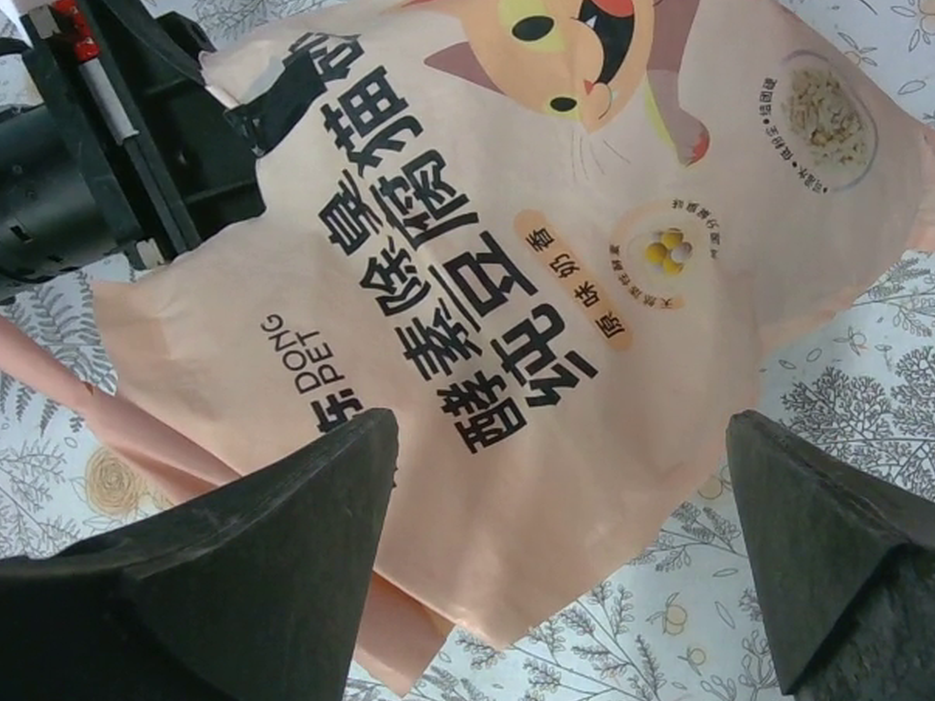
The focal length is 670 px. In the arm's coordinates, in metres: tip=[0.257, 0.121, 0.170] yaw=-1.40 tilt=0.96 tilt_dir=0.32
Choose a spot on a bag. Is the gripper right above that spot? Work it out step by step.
Bag: at (597, 179)
Spot straight below the gripper: (599, 414)
Error right in the image ≈ -0.001 m
Error up in the image ≈ 0.073 m
Image right, in the arm's axes = (cos(yaw), sin(yaw)) = (cos(-1.40), sin(-1.40)) = (0.170, -0.985)
Image up, in the arm's axes = (-sin(yaw), cos(yaw)) = (0.985, 0.170)
Move = error right · image right + error up · image up = -0.001 · (0.170, -0.985) + 0.073 · (0.985, 0.170) = (0.072, 0.013) m
Goal = tip + move = (0.257, 0.121) + (0.072, 0.013) = (0.329, 0.134) m
Length of the move = √(0.072² + 0.013²) = 0.073 m
Lined up (within 0.02 m)? 0.073 ≥ 0.02, so no
